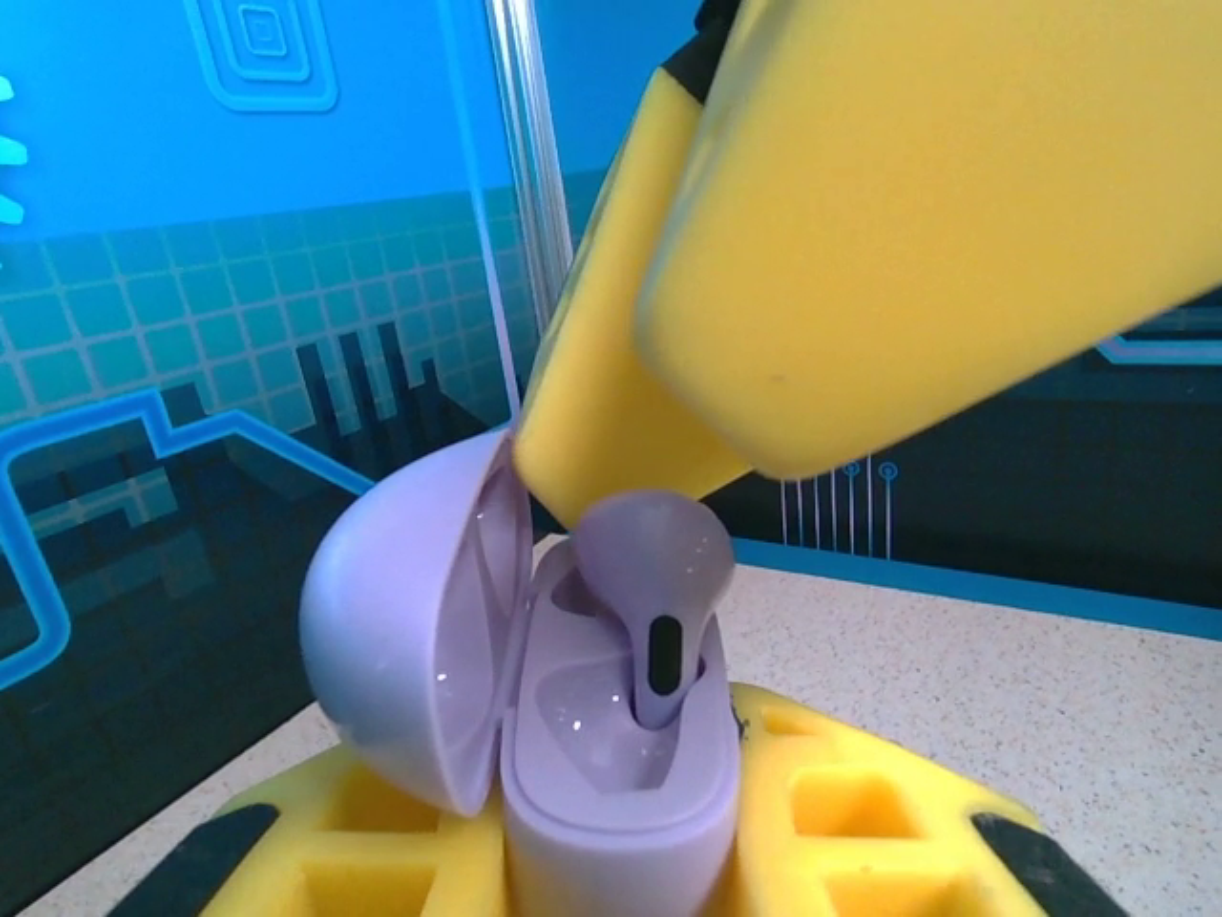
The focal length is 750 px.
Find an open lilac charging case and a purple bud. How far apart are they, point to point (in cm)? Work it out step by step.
Open lilac charging case: pixel (611, 765), depth ~ 6.5 cm
Purple bud: pixel (653, 574), depth ~ 7.1 cm
Gap in the image plane ~ 1.6 cm
Depth gap = 7.1 - 6.5 = 0.6 cm
Straight-line distance = sqrt(gap in the image plane**2 + depth gap**2) = sqrt(1.6**2 + 0.6**2) = 1.7 cm
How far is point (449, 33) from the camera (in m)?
0.721
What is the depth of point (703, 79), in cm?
9.8
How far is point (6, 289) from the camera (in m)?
0.453
